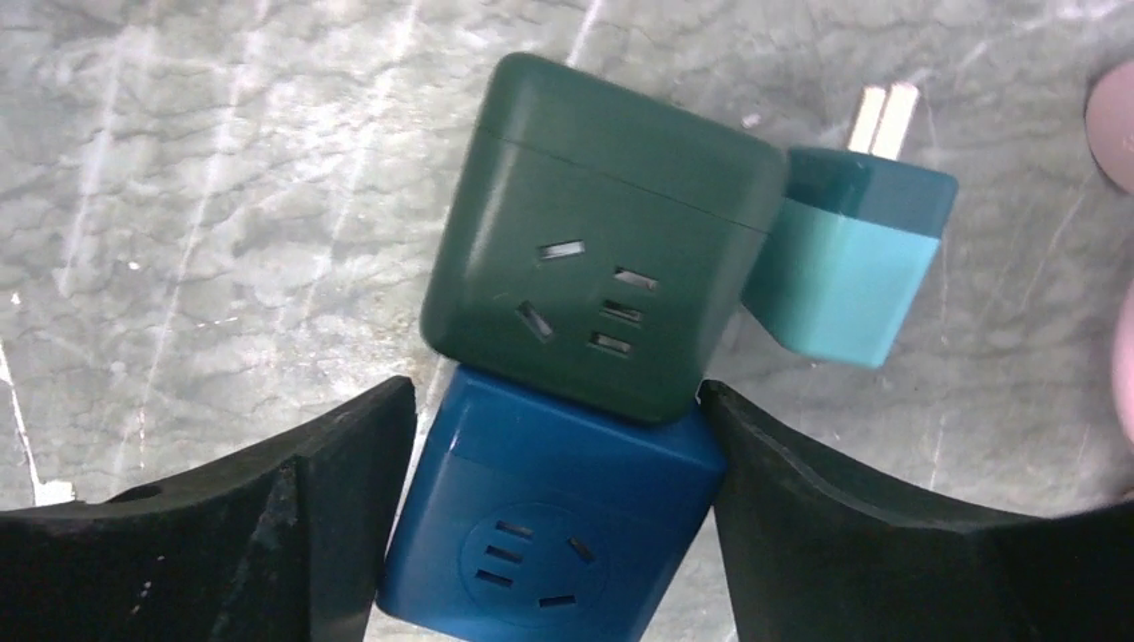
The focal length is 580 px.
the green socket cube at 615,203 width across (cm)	5.4
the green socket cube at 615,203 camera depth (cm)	9.9
